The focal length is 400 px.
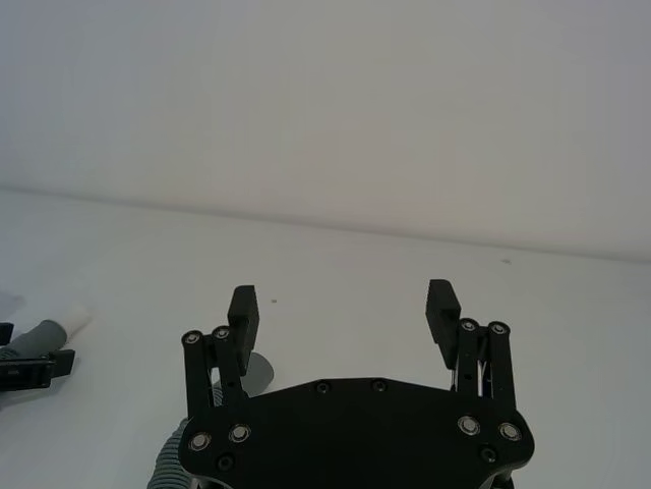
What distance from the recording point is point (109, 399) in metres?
0.30

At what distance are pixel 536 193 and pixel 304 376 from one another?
347mm

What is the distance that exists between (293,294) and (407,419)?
0.31m

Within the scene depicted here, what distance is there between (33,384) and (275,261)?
0.24m

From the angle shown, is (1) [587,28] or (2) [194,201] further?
(2) [194,201]

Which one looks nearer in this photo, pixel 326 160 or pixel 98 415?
pixel 98 415

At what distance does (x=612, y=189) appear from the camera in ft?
1.50

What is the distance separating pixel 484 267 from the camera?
466 mm

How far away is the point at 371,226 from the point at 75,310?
34.6cm

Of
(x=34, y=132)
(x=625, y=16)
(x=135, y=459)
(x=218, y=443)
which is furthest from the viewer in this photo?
(x=34, y=132)

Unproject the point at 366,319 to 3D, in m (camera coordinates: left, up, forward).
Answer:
(-0.038, -0.072, 0.384)

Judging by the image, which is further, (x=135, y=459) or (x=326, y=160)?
(x=326, y=160)

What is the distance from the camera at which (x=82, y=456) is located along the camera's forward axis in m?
0.27

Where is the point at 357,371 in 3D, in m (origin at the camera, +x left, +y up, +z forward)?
(-0.025, -0.106, 0.333)

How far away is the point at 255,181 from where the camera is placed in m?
0.52

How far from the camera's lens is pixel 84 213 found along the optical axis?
52.9 centimetres

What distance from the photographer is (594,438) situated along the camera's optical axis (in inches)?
11.48

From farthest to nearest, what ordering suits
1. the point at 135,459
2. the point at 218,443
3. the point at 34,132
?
1. the point at 34,132
2. the point at 135,459
3. the point at 218,443

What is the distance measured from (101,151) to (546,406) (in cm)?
58.8

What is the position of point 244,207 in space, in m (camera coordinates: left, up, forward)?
(0.113, 0.050, 0.545)

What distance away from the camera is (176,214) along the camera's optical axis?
1.753 feet

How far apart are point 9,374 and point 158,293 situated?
0.455ft

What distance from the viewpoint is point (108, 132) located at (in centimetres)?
52.1
